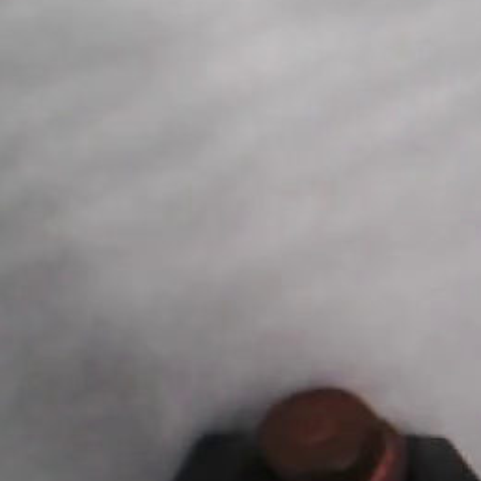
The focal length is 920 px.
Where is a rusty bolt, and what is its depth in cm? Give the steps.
Pixel: (334, 459)
Edges: (263, 466), (405, 466)
Apparent size = 405 - 263 = 142 px
Real size ≈ 1.6 cm
Distance = focal length × real size / apparent size = 920 × 1.6 / 142 = 10.4 cm
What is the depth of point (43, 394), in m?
0.10
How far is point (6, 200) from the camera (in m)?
0.10
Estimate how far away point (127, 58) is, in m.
0.09
